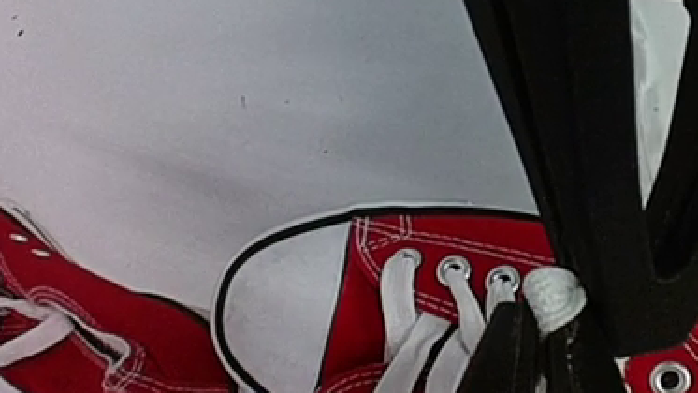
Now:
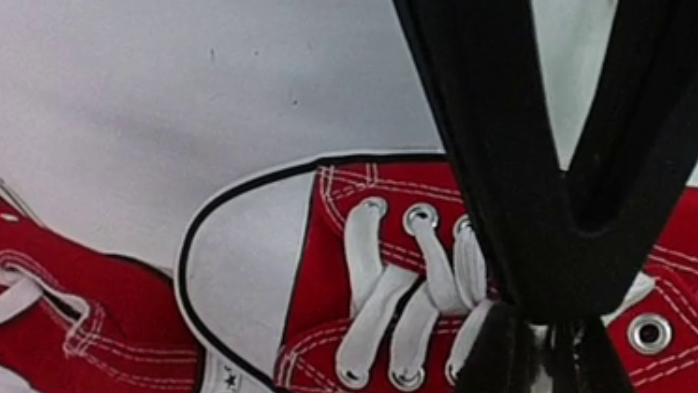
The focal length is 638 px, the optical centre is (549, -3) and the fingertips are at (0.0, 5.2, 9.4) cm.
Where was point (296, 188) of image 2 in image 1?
[332, 237]
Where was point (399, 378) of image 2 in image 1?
out of view
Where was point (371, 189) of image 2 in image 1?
[405, 241]
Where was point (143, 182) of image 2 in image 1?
[171, 222]
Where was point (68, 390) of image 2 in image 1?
out of view
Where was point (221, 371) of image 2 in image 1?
out of view
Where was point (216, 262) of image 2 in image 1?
[253, 306]
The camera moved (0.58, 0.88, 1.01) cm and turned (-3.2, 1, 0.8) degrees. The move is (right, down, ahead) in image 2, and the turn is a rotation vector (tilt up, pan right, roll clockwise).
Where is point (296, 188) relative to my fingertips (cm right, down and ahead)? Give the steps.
Match in image 1: (332, 237)
Lens distortion: too large to triangulate
Depth by eye ≈ 17.7 cm
Right of the camera ≈ -7.7 cm
Down from the camera ≈ 5.8 cm
From the fingertips = (right, down, depth) − fingertips = (-7.7, 5.8, 17.7) − (0.0, 5.2, 9.4) = (-7.7, 0.6, 8.3) cm
Would closing now pinch that exact spot? no
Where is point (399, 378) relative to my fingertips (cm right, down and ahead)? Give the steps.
Match in image 1: out of view, so can't triangulate
Depth by eye ≈ 13.9 cm
Right of the camera ≈ -3.8 cm
Down from the camera ≈ 9.7 cm
From the fingertips = (right, down, depth) − fingertips = (-3.8, 9.7, 13.9) − (0.0, 5.2, 9.4) = (-3.8, 4.5, 4.5) cm
Would closing now pinch that exact spot? no
